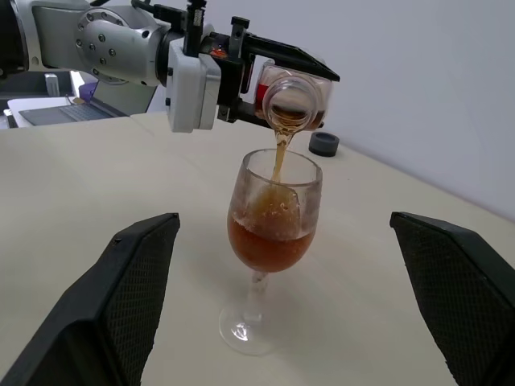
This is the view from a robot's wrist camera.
To fit around the cap, the fingers should spread 5.8 centimetres.
